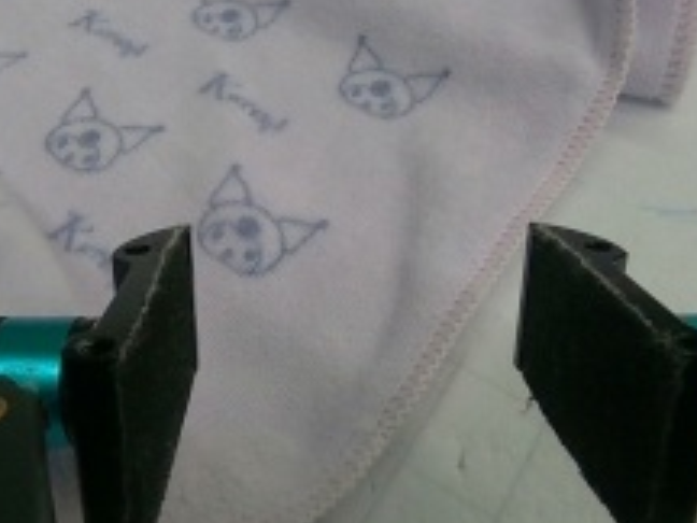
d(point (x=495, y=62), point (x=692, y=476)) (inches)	5.4
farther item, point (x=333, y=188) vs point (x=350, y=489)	point (x=333, y=188)
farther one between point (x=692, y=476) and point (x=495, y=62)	point (x=495, y=62)
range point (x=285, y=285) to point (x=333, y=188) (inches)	1.2
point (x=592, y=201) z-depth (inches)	6.8
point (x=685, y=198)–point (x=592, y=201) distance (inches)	0.9
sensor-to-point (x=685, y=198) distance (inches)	6.9
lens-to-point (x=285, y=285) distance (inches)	6.1
